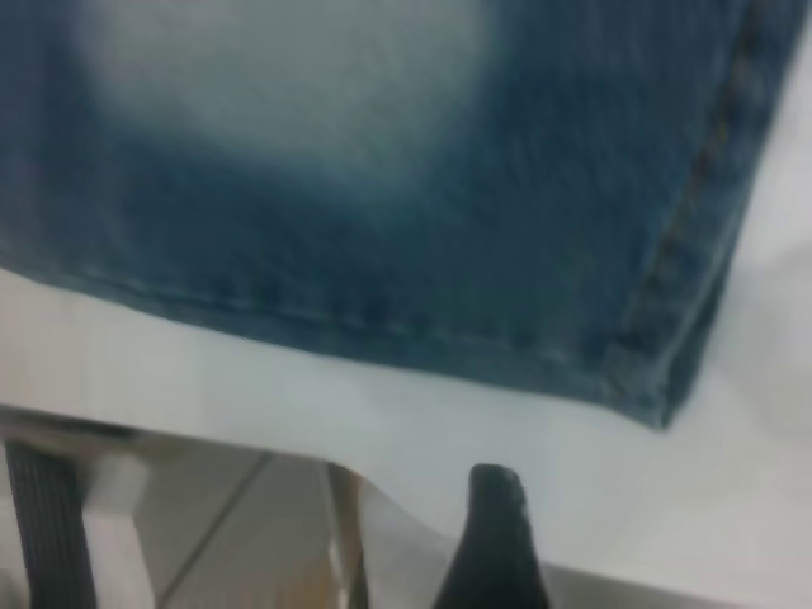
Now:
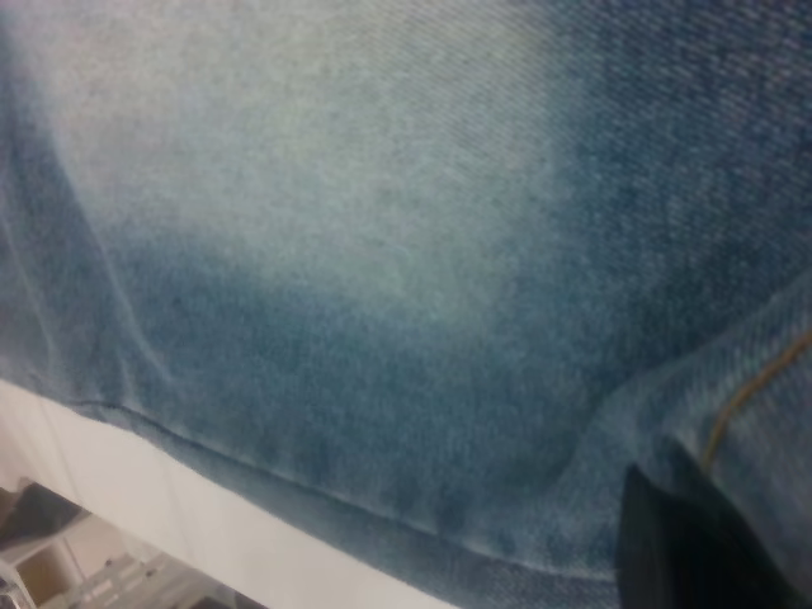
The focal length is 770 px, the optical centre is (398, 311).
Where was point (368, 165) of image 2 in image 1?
[373, 38]
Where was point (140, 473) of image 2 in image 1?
[86, 338]
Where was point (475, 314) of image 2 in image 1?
[435, 138]
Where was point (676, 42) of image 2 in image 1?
out of view
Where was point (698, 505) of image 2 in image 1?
on the gripper
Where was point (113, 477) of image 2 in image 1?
[50, 351]
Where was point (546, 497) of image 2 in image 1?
[469, 264]
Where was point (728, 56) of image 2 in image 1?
out of view
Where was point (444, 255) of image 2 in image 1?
[419, 99]
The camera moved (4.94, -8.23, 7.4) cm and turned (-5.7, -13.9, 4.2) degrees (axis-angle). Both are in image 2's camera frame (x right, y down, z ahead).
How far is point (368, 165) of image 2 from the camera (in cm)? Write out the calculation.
In image 1: (373, 38)
Lens distortion: small
With the camera's turn undone = (373, 38) rotated by (5.7, 13.9, -4.2) degrees = (541, -63)
Parallax in y = -63 - 165 = -228 px
Pixels from centre = -63 - 311 = -374 px
Depth = (focal length * move down - pixels from centre * move ahead) / parallax = (770 * (-8.23) - (-374) * 7.4) / (-228) = (-6337.1 - (-2767.6)) / (-228) = -3569.5 / (-228) = 15.7 cm
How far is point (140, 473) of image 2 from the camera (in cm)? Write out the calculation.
In image 1: (86, 338)
Lens distortion: small
With the camera's turn undone = (86, 338) rotated by (5.7, 13.9, -4.2) degrees = (287, 277)
Parallax in y = 277 - 473 = -196 px
Pixels from centre = 277 - 311 = -34 px
Depth = (focal length * move down - pixels from centre * move ahead) / parallax = (770 * (-8.23) - (-34) * 7.4) / (-196) = (-6337.1 - (-251.6)) / (-196) = -6085.5 / (-196) = 31.0 cm
